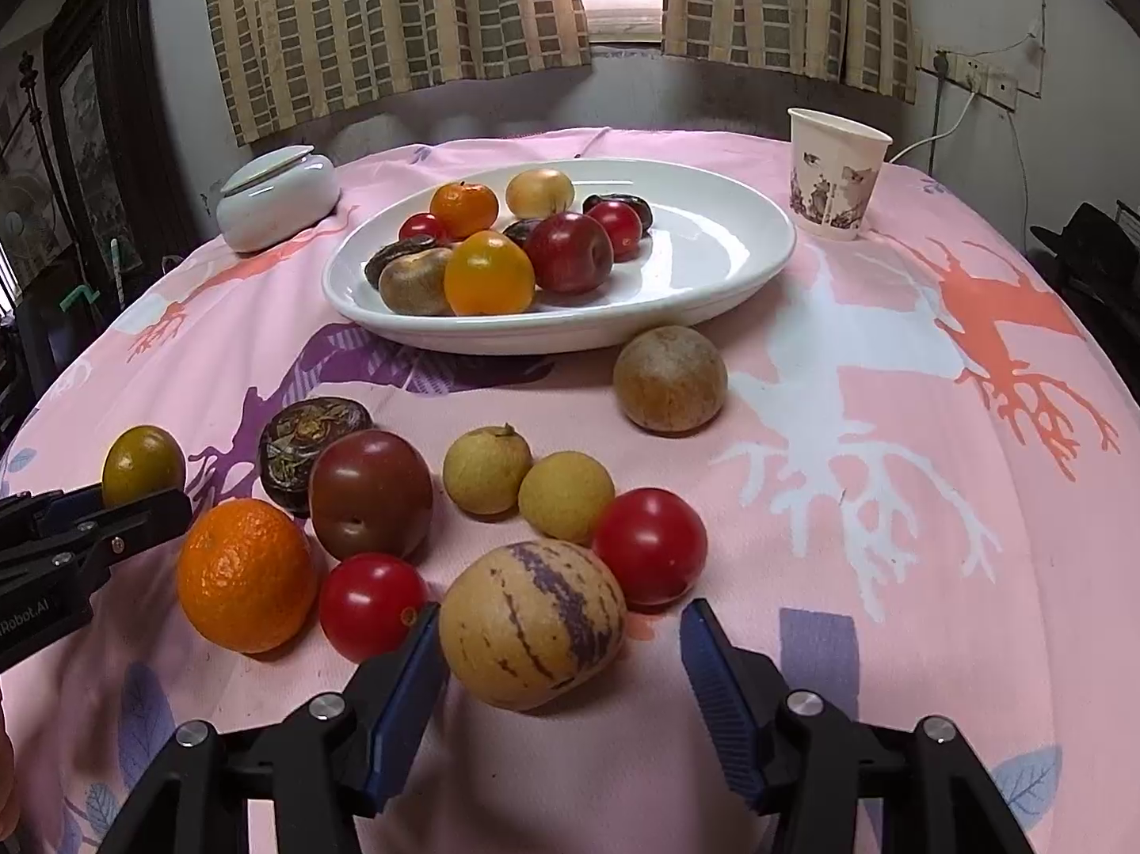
which direction does the paper cup need to be dragged to reach the dark plum-coloured tomato located at x=370, y=492, right or left?
A: left B: right
A
Choose right or left: which side of the brown round fruit located at x=670, y=379 is the orange mandarin on in the image?
A: right B: left
B
The brown round fruit located at x=670, y=379 doesn't move. Which way, right or left, does the lidded white ceramic jar need to travel in the image to reach it?
A: right B: left
A
Can you tell me if the striped tan melon-like fruit located at x=530, y=623 is too wide for a gripper that opens to 87 mm?
A: No B: Yes
A
